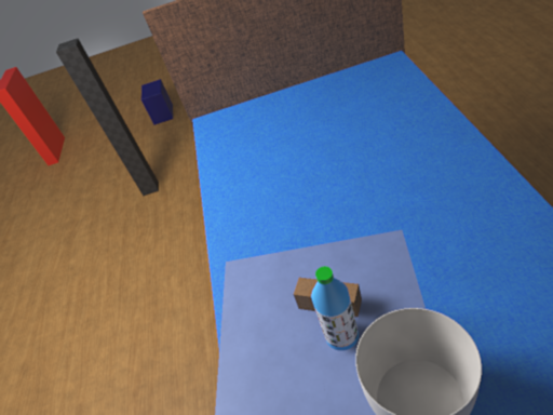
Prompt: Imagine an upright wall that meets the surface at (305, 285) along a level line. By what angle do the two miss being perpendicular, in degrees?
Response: 0

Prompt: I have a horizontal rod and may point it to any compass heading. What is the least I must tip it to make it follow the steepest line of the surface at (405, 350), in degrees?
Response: 76

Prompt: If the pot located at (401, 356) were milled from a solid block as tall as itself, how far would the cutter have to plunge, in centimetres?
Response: 14.2

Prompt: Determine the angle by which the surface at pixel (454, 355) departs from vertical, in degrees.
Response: 10

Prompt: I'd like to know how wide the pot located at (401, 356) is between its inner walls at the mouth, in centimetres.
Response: 18.3

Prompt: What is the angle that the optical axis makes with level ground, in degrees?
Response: 42

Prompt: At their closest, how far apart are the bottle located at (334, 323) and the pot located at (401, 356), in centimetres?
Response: 6.4

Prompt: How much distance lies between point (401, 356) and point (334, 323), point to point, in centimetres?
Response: 14.0

